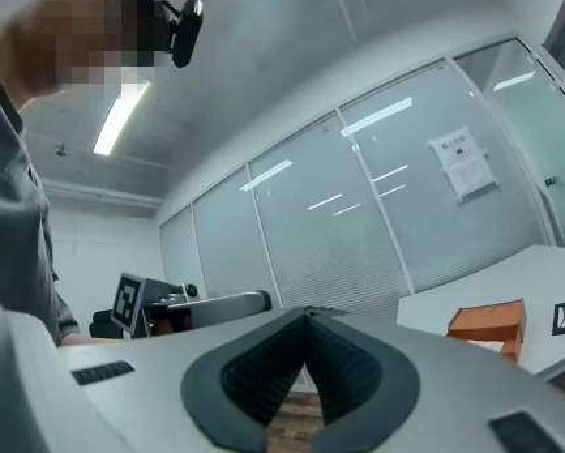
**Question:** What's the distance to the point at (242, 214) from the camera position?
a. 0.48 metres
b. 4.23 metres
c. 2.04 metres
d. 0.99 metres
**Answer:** c

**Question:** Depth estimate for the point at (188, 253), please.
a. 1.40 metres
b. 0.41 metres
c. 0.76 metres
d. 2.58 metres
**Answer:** d

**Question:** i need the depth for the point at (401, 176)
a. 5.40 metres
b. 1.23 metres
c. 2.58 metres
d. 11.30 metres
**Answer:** b

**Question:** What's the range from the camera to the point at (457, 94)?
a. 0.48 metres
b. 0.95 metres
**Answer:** b

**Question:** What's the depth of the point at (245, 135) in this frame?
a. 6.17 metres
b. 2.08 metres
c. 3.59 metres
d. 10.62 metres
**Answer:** b

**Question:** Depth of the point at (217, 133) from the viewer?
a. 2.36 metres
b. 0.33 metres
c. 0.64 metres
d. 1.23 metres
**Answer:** a

